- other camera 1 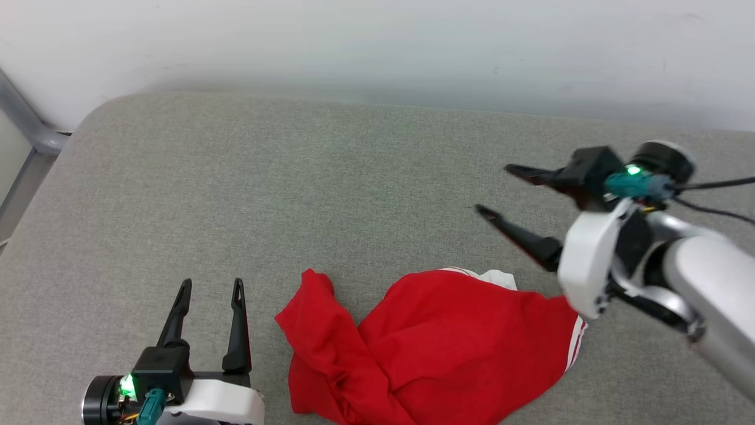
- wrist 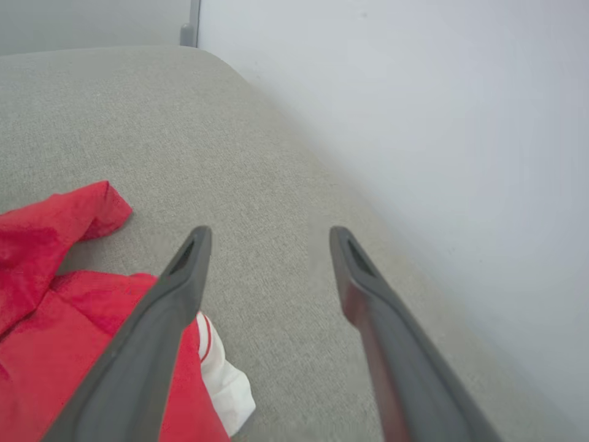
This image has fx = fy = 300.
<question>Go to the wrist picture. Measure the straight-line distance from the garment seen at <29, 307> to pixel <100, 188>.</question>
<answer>11.3 centimeters</answer>
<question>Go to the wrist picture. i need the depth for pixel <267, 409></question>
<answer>24.4 centimeters</answer>
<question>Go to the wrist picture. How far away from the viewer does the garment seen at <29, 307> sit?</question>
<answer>20.9 centimeters</answer>
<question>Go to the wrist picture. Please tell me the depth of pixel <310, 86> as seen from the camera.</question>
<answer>68.0 centimeters</answer>
